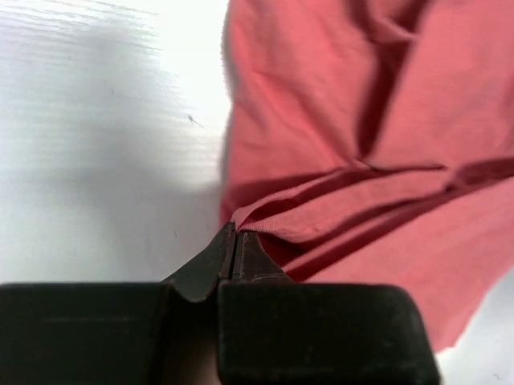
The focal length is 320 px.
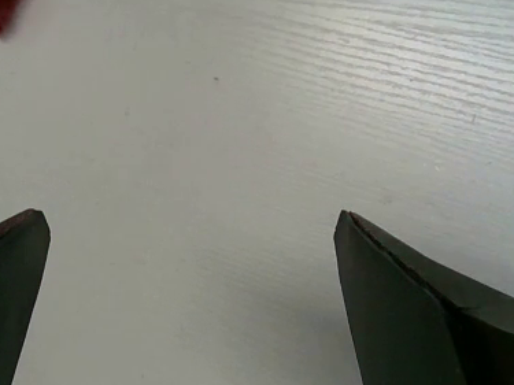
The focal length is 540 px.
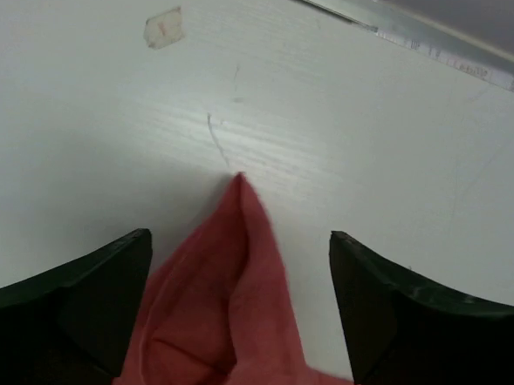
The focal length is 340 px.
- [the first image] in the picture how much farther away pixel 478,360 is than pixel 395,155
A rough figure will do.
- around 0.25 metres
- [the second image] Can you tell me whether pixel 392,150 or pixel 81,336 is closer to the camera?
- pixel 392,150
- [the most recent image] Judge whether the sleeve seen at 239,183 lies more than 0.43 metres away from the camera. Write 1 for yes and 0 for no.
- 0
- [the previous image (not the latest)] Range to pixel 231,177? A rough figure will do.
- around 0.34 metres
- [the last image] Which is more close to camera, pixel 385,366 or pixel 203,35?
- pixel 385,366
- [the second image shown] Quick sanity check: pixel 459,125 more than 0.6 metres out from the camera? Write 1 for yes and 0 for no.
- 0
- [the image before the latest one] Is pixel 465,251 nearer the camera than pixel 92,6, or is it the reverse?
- pixel 465,251
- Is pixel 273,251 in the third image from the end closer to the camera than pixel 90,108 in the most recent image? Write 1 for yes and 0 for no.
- 1
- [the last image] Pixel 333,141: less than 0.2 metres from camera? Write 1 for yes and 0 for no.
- 0
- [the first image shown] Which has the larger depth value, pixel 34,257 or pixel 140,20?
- pixel 34,257
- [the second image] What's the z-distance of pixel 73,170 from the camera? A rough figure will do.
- around 0.38 metres
